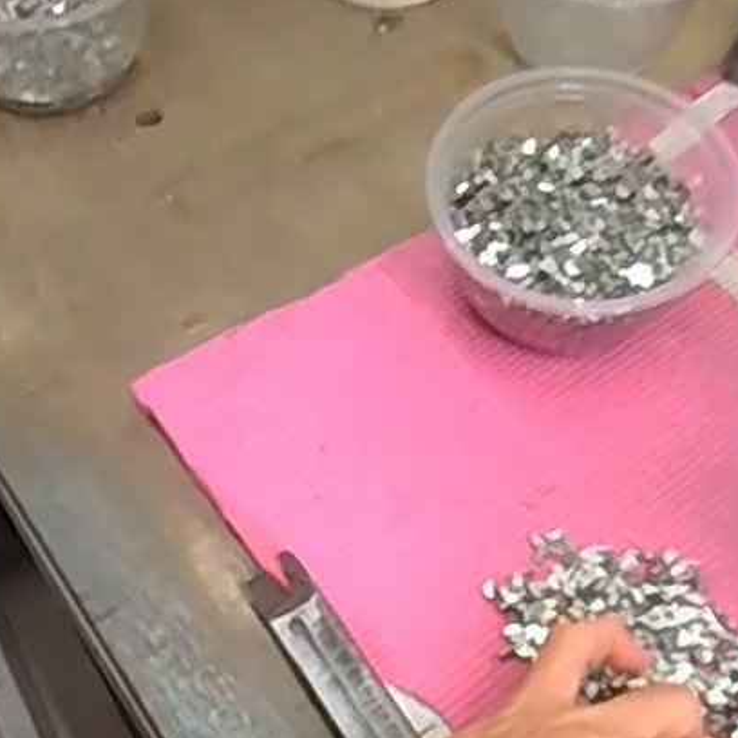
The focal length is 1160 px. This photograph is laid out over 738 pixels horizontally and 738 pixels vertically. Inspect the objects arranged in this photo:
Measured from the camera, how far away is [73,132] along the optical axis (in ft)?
1.750

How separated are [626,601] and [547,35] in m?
0.301

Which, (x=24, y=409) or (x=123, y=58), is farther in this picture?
(x=123, y=58)

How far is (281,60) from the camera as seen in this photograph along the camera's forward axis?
56.8cm

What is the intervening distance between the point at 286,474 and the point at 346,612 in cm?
5.8

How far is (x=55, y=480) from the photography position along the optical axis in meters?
0.433

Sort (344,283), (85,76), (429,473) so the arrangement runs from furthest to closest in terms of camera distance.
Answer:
1. (85,76)
2. (344,283)
3. (429,473)

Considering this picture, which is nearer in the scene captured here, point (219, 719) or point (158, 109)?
point (219, 719)

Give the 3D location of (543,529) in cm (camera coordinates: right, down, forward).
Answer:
(6.2, 5.7, 40.8)

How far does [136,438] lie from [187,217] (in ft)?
0.374

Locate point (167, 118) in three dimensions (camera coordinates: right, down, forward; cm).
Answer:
(-9.2, -11.4, 54.0)

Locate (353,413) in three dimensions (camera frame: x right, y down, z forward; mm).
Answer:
(-6, 17, 436)

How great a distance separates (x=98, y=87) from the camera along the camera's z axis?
53.8 centimetres

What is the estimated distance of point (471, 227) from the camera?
17.01 inches

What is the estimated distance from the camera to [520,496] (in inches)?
16.38

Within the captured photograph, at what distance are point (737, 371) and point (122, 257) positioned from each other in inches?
9.97

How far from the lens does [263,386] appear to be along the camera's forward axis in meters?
0.443

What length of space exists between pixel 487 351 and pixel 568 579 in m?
0.102

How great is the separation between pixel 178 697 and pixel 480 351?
0.572 ft

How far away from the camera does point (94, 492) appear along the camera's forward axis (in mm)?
430

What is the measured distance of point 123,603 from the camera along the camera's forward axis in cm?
40.2

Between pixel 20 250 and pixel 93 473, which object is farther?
pixel 20 250

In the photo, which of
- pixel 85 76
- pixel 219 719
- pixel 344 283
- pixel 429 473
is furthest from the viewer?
pixel 85 76
